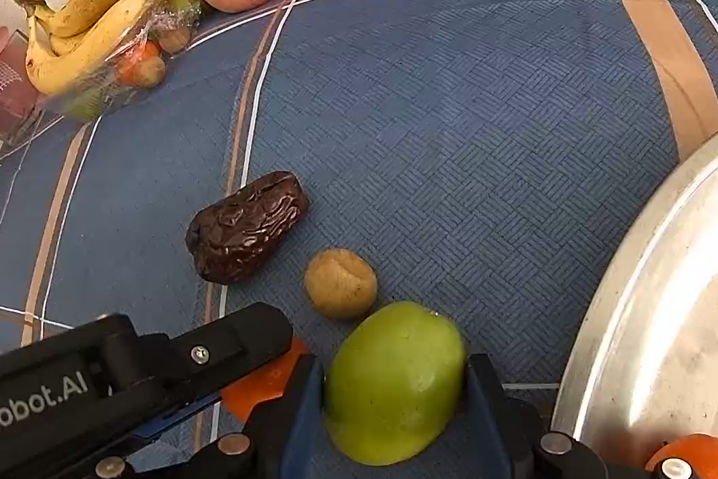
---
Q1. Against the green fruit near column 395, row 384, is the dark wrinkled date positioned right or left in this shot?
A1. Left

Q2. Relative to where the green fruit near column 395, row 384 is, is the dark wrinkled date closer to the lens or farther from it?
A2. Farther

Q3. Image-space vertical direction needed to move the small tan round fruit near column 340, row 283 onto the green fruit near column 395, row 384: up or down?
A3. Down

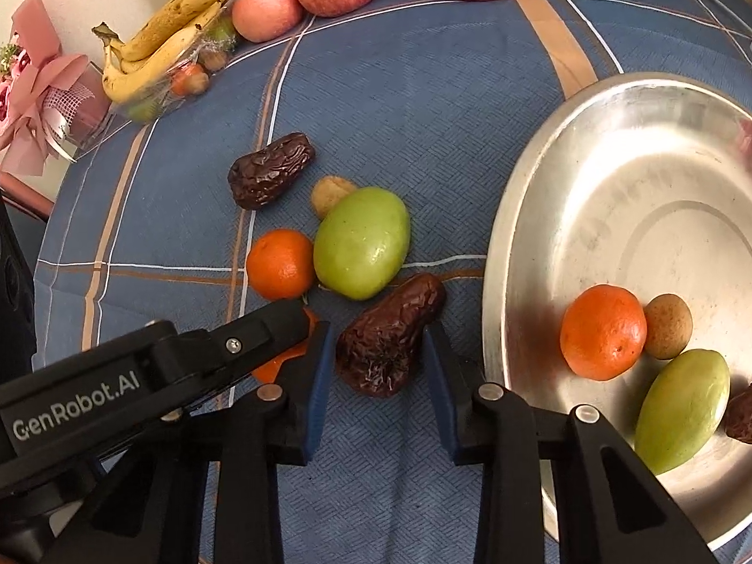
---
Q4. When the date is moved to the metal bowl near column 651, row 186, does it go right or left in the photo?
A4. Right

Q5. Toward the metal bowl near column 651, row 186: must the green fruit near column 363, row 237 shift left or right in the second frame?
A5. Right

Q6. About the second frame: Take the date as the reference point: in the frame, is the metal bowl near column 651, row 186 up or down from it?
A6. Up

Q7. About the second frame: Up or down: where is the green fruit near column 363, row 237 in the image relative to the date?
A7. Up

